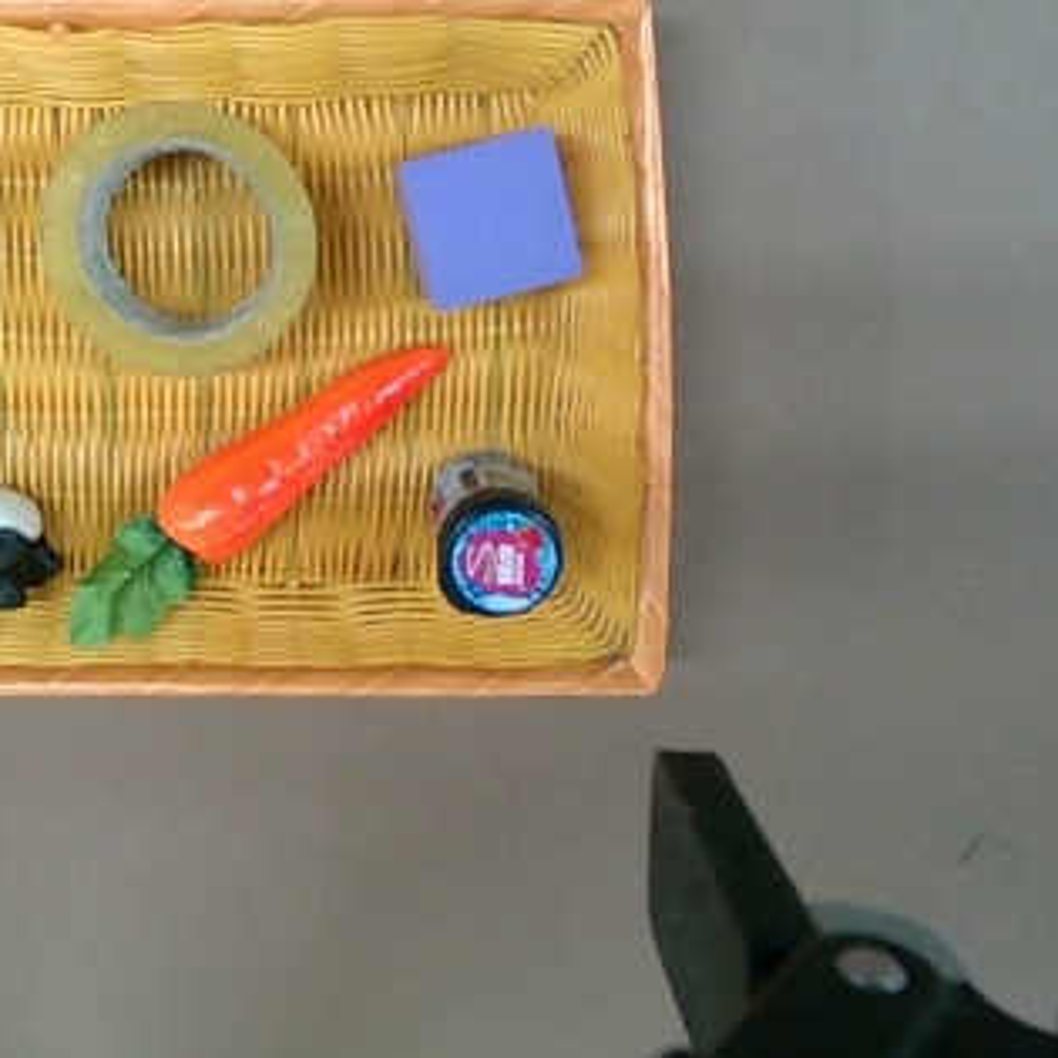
The true width of the tape seen at [179, 347] is 5 inches.
The tape seen at [179, 347] sits 21 inches from the camera.
